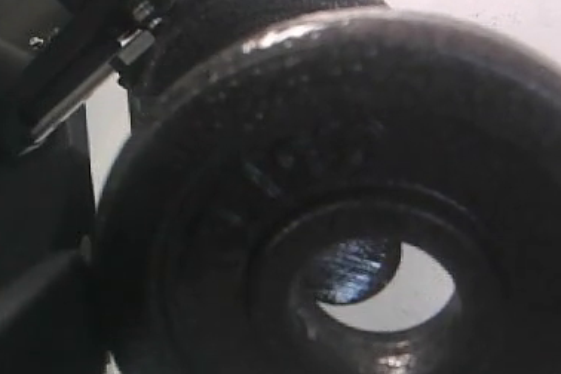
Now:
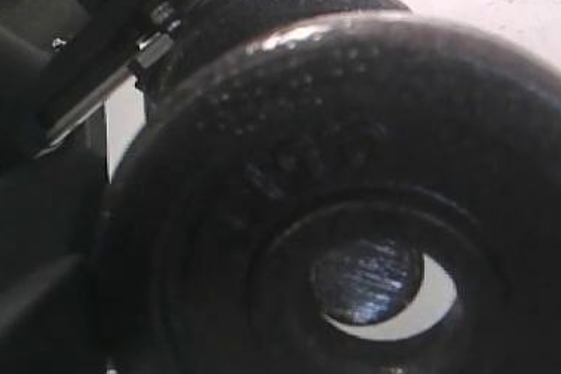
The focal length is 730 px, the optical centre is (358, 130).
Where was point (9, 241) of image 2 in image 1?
out of view
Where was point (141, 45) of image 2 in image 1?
[123, 42]
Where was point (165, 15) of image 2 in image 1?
[146, 13]
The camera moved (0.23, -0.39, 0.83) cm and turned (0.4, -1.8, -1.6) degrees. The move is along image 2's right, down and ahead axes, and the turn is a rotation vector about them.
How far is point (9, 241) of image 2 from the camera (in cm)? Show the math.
Match in image 1: out of view, so can't triangulate
Depth ≈ 42.6 cm
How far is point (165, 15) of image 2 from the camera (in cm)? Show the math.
Match in image 1: (146, 13)
Lens distortion: small
Corrected for the turn = (146, 13) rotated by (-0.4, 1.8, 1.6) degrees = (174, 14)
Disparity in x = 174 - 165 = 9 px, too small to triangulate
Depth ≈ 26.7 cm
